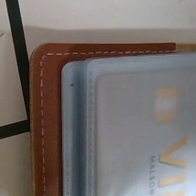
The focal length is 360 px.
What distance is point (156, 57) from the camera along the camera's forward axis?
118 mm

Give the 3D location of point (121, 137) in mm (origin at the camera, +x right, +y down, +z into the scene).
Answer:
(7, 12, 113)

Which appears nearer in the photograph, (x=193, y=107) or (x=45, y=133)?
(x=45, y=133)

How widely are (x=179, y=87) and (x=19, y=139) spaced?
0.182ft

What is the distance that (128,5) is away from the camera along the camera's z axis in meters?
0.13

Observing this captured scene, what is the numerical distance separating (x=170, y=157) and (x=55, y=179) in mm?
40

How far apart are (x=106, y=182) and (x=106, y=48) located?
0.139 feet

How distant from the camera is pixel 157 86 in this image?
0.389 ft

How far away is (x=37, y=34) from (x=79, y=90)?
0.02 metres

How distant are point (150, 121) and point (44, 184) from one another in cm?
3.9

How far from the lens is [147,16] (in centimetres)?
13.1

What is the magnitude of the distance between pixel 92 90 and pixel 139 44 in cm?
3.1

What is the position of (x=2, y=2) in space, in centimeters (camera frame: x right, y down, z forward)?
(-2.9, -2.9, 10.6)

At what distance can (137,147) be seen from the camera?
0.12 metres

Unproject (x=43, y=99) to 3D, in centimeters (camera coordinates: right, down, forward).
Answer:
(-1.6, 0.1, 10.5)

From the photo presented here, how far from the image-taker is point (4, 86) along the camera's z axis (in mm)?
110

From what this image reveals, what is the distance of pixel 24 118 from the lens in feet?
0.37

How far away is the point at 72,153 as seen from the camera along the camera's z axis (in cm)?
10.9

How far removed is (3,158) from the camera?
4.42 inches
